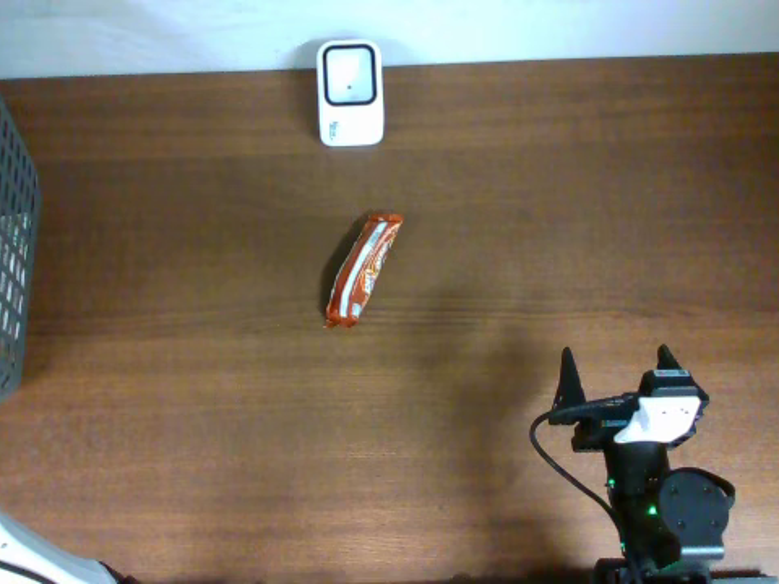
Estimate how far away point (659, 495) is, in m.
0.603
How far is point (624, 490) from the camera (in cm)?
69.9
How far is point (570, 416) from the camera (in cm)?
72.0
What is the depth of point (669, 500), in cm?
60.1
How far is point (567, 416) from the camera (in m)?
0.720
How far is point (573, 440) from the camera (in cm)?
74.6
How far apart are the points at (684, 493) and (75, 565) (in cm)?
52.3
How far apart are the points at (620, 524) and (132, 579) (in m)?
0.461
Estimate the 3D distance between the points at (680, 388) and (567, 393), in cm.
11.5
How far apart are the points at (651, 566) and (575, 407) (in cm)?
15.1
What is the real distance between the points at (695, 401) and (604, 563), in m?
0.179
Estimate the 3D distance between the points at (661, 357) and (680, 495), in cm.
19.7
